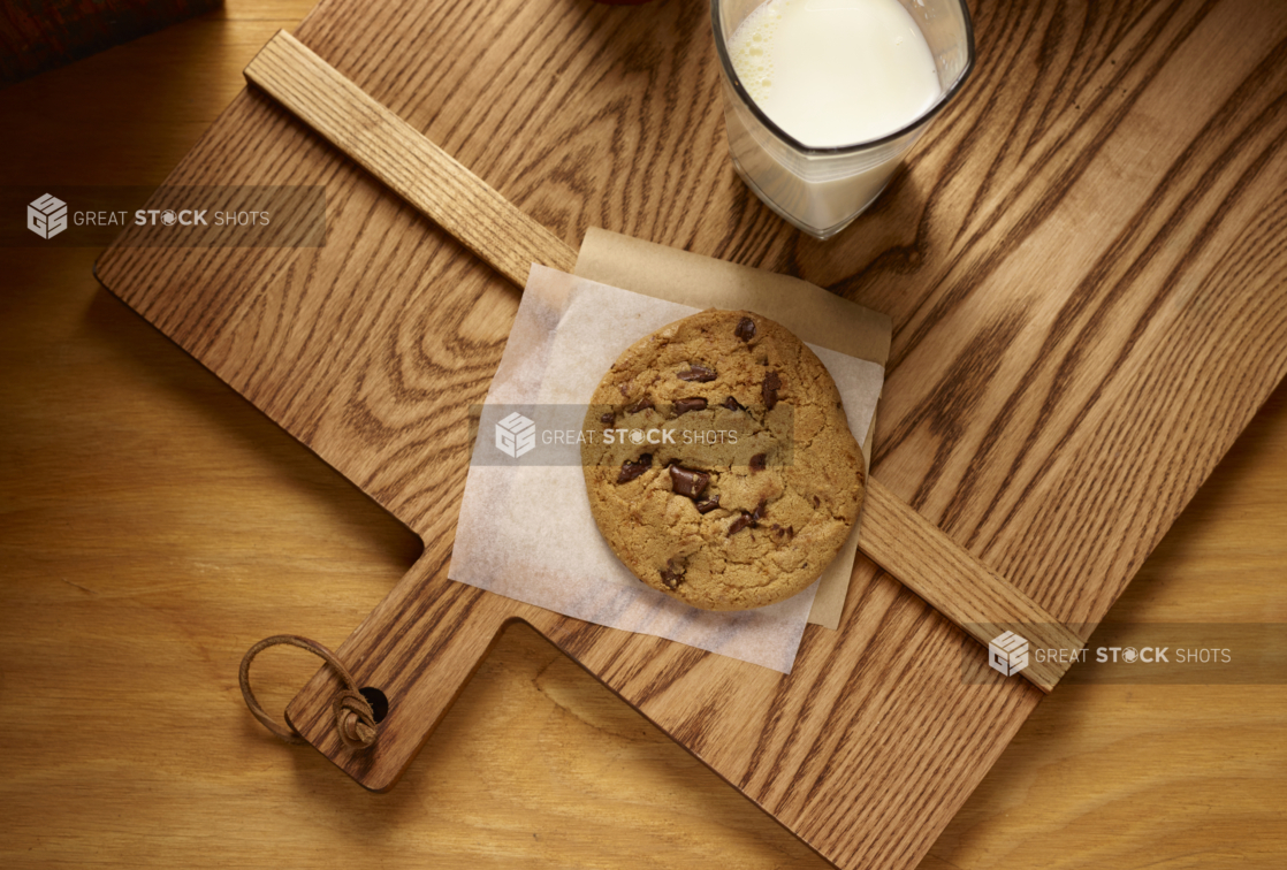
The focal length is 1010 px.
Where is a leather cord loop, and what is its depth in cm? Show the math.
Position in the image: (340, 702)
Edge pixels: (242, 656), (374, 730)
Apparent span = sqrt((374 - 242)^2 + (730 - 656)^2) = 151 px
True span ≈ 4.7 cm
Distance = focal length * true span / apparent span = 1010 * 4.7 / 151 = 31.4 cm
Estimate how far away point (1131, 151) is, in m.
0.334
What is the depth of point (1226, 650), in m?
0.359
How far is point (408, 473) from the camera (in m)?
0.329
